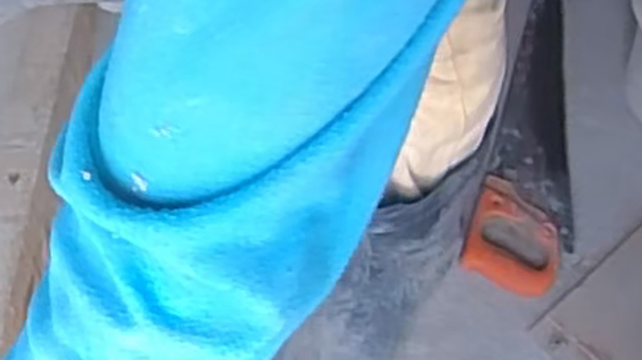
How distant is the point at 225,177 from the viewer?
260 millimetres

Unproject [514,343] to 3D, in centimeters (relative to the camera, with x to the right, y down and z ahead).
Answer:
(20.2, 17.1, 92.9)

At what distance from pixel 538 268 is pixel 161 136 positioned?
77.2 centimetres

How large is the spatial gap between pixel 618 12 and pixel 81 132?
991 mm

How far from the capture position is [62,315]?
31.6 centimetres

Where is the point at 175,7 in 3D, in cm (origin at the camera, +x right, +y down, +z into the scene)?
(-3.6, -4.2, 22.6)

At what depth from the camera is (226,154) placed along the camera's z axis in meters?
0.254

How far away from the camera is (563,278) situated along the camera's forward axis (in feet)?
3.175

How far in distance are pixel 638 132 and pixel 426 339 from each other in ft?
1.229

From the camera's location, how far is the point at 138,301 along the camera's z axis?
28.5 cm

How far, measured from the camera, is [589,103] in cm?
111.5

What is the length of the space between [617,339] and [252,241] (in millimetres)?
747

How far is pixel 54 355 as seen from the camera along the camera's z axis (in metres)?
0.315

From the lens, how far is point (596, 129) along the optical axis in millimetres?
1096

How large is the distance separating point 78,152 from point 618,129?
916mm

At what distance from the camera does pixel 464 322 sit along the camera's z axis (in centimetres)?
94.9

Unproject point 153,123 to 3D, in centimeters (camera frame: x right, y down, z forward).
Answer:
(-4.5, -1.5, 24.6)
